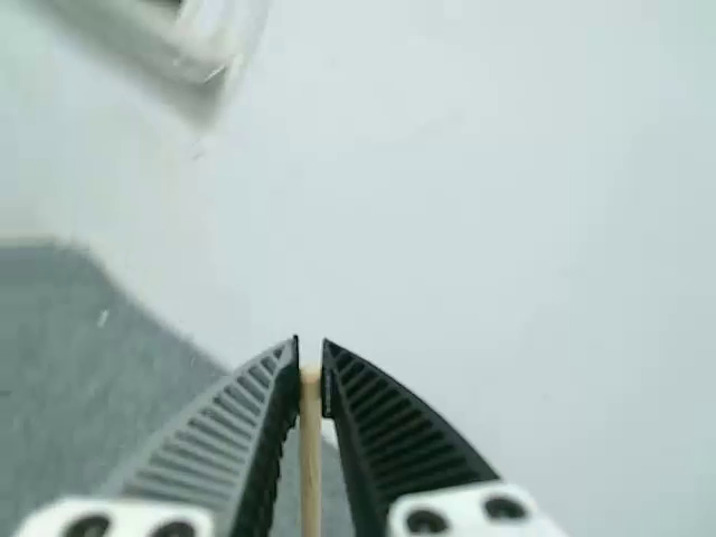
Prompt: Compute the depth of point x=602, y=201 in camera coordinates. No need to be exact.
Response: 0.42 m, roughly.

Prompt: At what distance from the camera does point x=637, y=425 appear? No need to be exact.
Response: About 0.46 m from the camera.

Prompt: How far does the camera sit from point x=35, y=203? No need to be exact.
Response: Point x=35, y=203 sits about 0.58 m away.

Prompt: What's the z-distance of point x=515, y=271 from the camera? No need to be exact.
Response: 0.46 m from the camera.

Prompt: depth from camera for point x=253, y=417
No need to be exact.
Response: It's roughly 0.10 m from the lens.

Prompt: Estimate the real-world distance between point x=253, y=417 and point x=637, y=425. No need to be exact.
Response: Around 0.47 m, point to point.

Prompt: Estimate how far from the lens point x=184, y=142 is. No need to be exact.
Response: It's roughly 0.53 m from the lens.

Prompt: Is point x=341, y=402 out past 0.14 m from the camera? (Y/N)
Response: N.

